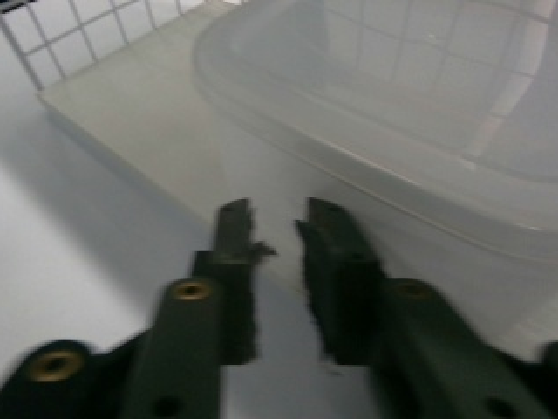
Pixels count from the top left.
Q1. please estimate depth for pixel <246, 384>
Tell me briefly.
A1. About 13.0 centimetres from the camera.

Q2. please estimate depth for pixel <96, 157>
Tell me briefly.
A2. About 20.3 centimetres from the camera.

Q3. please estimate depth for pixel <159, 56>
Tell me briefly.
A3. About 24.2 centimetres from the camera.

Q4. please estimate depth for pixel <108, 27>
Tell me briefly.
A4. About 28.9 centimetres from the camera.

